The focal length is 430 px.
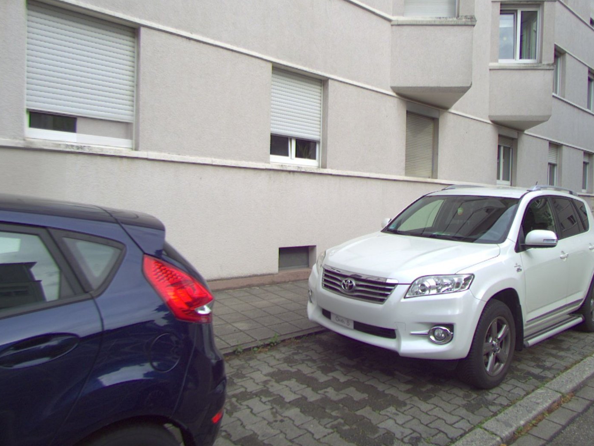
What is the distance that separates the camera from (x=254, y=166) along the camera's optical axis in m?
6.44

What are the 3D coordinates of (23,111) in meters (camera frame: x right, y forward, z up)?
(-2.99, 4.71, 1.17)

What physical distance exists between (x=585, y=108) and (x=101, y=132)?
16279 millimetres

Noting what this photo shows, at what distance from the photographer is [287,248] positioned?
7.15 m

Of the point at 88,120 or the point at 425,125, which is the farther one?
the point at 425,125

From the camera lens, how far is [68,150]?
16.1 feet

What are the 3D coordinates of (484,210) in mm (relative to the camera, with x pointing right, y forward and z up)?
(2742, 6149, 181)

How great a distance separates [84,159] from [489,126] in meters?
9.61

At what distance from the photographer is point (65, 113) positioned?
5028mm

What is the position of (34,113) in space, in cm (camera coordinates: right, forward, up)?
(-314, 514, 126)

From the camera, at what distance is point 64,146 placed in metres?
4.87

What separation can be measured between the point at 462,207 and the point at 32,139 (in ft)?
16.2

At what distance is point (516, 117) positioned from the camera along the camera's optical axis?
11150mm

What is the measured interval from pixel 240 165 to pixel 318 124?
1.85 meters

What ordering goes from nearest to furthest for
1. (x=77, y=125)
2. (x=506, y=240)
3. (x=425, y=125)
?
(x=506, y=240) → (x=77, y=125) → (x=425, y=125)

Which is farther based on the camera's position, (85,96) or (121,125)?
(121,125)

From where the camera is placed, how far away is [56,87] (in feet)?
16.1

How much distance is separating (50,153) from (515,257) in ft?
16.2

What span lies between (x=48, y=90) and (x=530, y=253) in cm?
538

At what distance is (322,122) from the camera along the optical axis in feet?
24.5

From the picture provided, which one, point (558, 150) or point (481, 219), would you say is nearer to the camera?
point (481, 219)

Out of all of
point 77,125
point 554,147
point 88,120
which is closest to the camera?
point 77,125

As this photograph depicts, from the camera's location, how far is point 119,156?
206 inches
